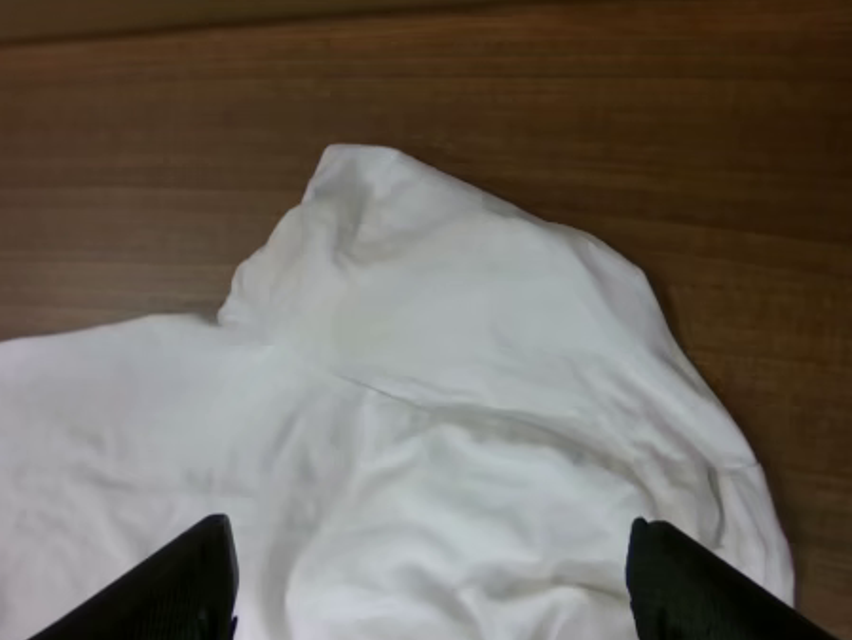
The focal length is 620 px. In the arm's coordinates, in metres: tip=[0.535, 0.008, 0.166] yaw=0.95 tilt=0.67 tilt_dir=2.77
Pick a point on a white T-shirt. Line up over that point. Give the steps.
White T-shirt: pixel (437, 407)
Where the gripper would land: (522, 491)
Offset right in the picture ~ -0.037 m
Offset up in the picture ~ 0.035 m
Picture right, in the arm's axes = (cos(yaw), sin(yaw)) = (cos(0.95), sin(0.95)) = (0.582, 0.813)
Picture up, in the arm's axes = (-sin(yaw), cos(yaw)) = (-0.813, 0.582)
Move = offset right * picture right + offset up * picture up = -0.037 * (0.582, 0.813) + 0.035 * (-0.813, 0.582) = (-0.050, -0.010) m
Target = tip + move = (0.535, 0.008) + (-0.050, -0.010) = (0.485, -0.002) m
Distance to move = sqrt((-0.050)**2 + (-0.010)**2) = 0.051 m
Lined up before the move (within 0.02 m)? 0.051 >= 0.02, so no
